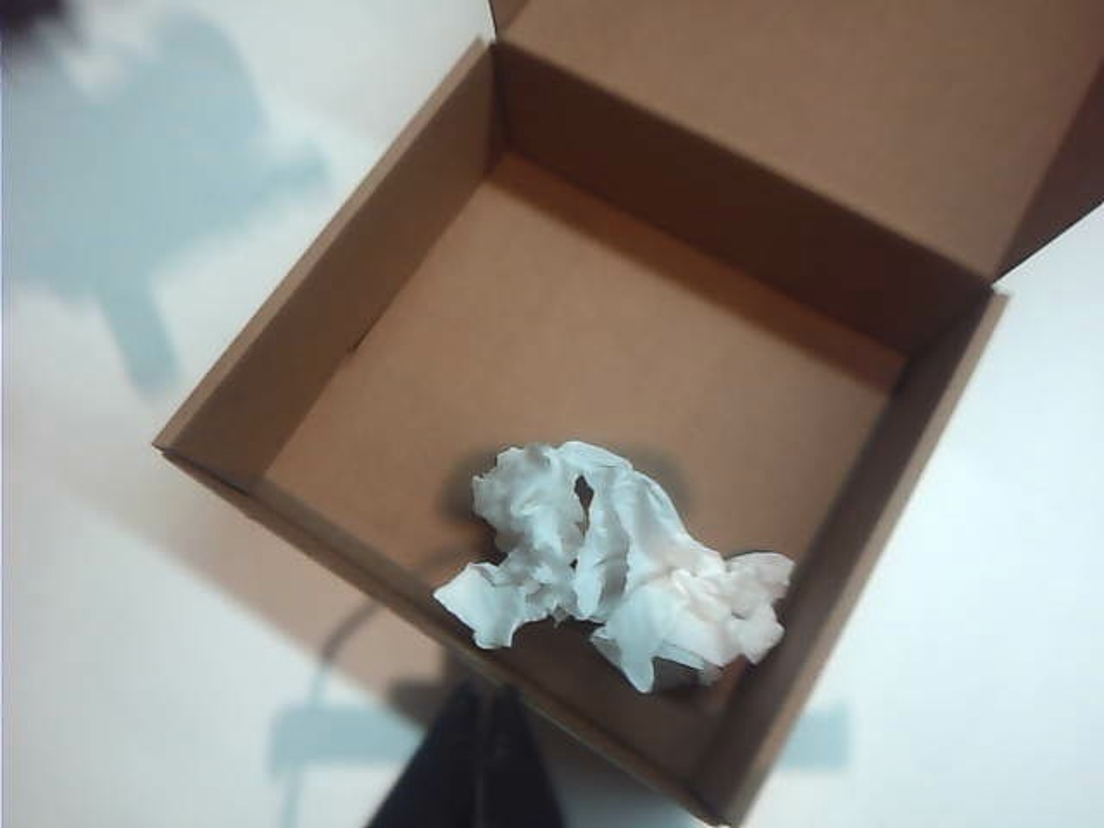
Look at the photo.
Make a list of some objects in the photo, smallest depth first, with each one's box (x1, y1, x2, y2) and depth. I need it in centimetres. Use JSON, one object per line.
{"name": "crumpled white tissue paper", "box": [435, 442, 792, 692], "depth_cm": 25.1}
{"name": "open brown cardboard box", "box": [157, 0, 1104, 823], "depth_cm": 31.0}

